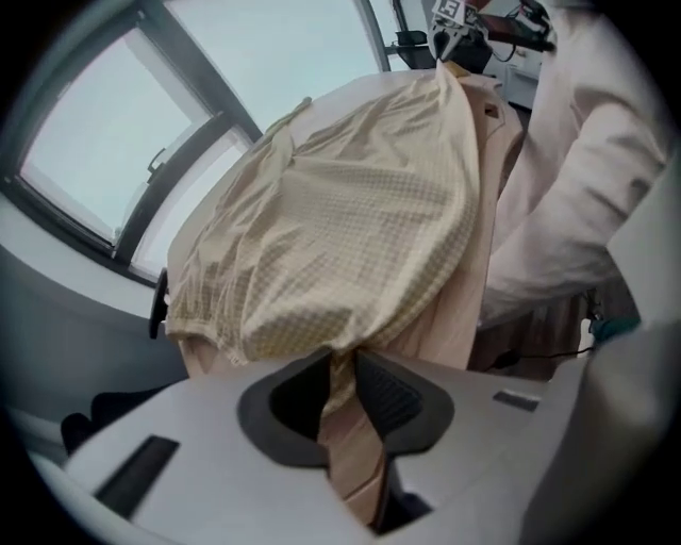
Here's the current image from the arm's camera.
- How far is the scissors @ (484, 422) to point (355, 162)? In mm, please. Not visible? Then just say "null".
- null
- Where in the image can you see the cloth? Not visible? Then just say "null".
- (351, 214)
- distance camera point (303, 150)
In mm, please.
- 246 mm, roughly.
- Give me the depth of point (337, 130). In mm, please.
- I'd estimate 249 mm.
